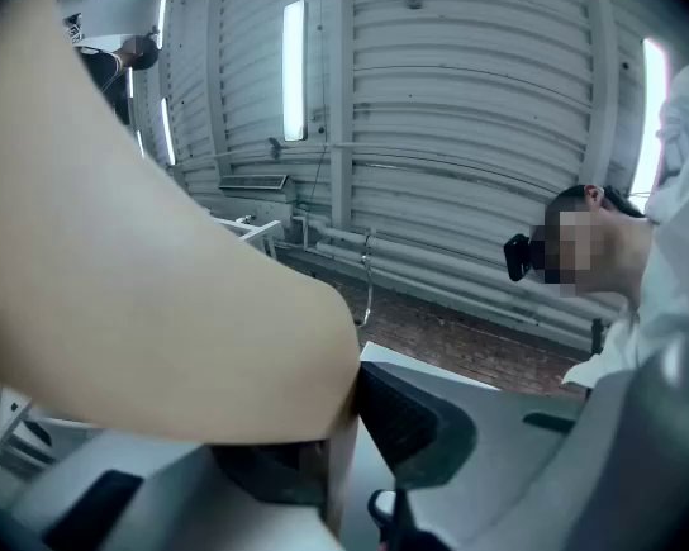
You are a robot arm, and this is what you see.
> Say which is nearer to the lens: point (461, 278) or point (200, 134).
Point (461, 278)
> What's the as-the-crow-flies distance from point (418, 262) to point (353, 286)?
Approximately 0.60 m
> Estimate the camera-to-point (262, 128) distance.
Approximately 1.79 m
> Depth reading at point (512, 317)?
Approximately 1.22 m
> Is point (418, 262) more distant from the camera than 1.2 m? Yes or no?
Yes
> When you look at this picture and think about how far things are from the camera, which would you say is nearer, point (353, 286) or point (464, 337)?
Point (464, 337)
